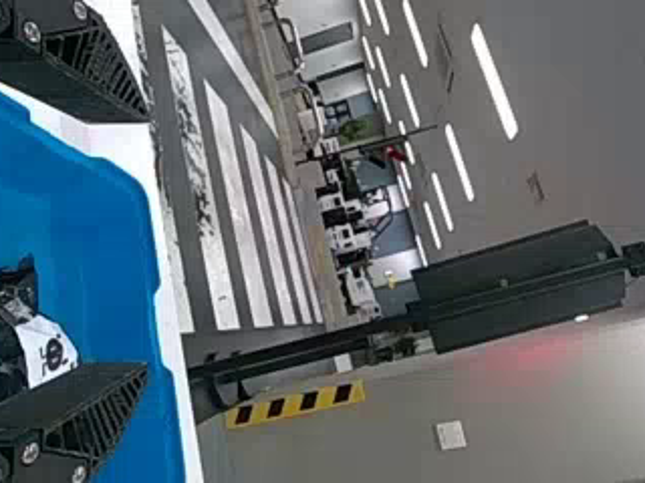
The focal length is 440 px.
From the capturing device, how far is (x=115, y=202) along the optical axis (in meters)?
0.456

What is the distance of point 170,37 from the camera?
3292mm

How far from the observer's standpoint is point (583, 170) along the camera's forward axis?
342.2cm

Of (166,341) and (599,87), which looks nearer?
(166,341)

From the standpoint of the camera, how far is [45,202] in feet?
1.372

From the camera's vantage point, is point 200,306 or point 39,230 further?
point 200,306

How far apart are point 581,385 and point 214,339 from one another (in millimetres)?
1976

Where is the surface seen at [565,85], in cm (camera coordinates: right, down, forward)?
(182.4, -117.9, 333.5)

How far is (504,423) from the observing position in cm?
220.9

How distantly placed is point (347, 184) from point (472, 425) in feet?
24.304

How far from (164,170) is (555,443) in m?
2.525

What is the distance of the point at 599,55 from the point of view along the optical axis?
2.862m

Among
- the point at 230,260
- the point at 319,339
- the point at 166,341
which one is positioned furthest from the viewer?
the point at 230,260

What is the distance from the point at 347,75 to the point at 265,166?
4.574 m

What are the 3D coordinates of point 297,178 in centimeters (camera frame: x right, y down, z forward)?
(-43.3, -106.5, 733.2)

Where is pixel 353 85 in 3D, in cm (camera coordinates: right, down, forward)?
(63.4, -324.7, 908.6)

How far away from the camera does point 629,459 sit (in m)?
2.093

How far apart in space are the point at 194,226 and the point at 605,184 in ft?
9.452

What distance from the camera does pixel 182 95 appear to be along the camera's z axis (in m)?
3.207

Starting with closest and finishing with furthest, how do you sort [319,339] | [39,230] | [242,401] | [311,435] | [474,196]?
1. [39,230]
2. [319,339]
3. [311,435]
4. [242,401]
5. [474,196]

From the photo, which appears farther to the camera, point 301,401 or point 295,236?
point 295,236

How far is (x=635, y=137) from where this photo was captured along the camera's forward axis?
2724 mm

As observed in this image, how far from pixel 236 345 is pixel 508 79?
3.544 m
